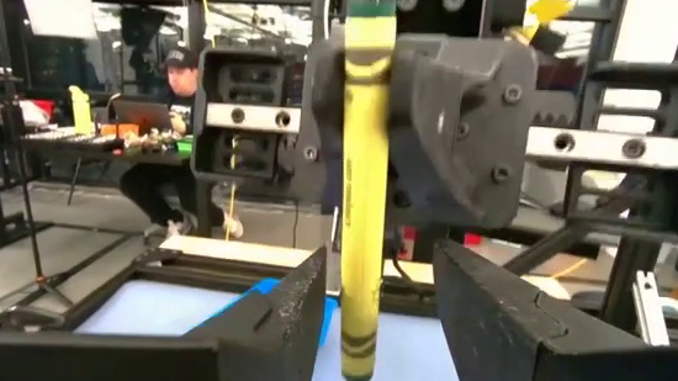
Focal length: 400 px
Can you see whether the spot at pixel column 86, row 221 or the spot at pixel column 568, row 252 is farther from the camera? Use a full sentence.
Of the spot at pixel column 86, row 221 and the spot at pixel column 568, row 252, the one with the larger depth is the spot at pixel column 86, row 221.

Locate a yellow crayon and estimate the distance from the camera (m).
column 364, row 196, 0.08 metres

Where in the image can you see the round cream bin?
I can't find the round cream bin in this picture.

